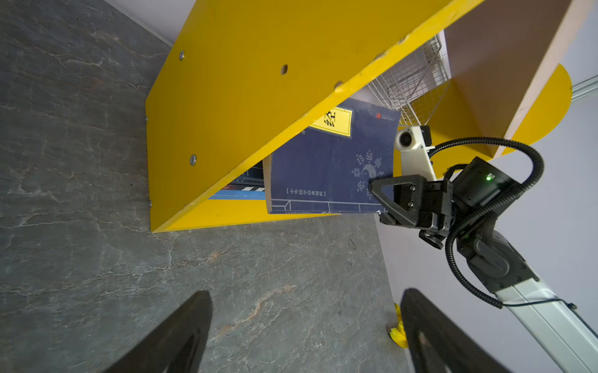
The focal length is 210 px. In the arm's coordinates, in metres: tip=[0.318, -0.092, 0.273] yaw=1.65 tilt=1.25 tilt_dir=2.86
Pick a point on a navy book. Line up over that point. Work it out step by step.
Navy book: pixel (320, 170)
Where the gripper would land: (131, 331)
Error right in the picture ≈ 0.069 m
Error up in the picture ≈ 0.133 m
Picture right, in the arm's axes = (cos(yaw), sin(yaw)) = (cos(1.65), sin(1.65)) = (-0.079, 0.997)
Picture up, in the arm's axes = (-sin(yaw), cos(yaw)) = (-0.997, -0.079)
Move = error right × picture right + error up × picture up = 0.069 × (-0.079, 0.997) + 0.133 × (-0.997, -0.079) = (-0.138, 0.058) m
Goal = tip + move = (0.318, -0.092) + (-0.138, 0.058) = (0.180, -0.034) m
Length of the move = √((-0.138)² + 0.058²) = 0.150 m
Lined up to begin with (within 0.02 m)? 0.150 ≥ 0.02, so no
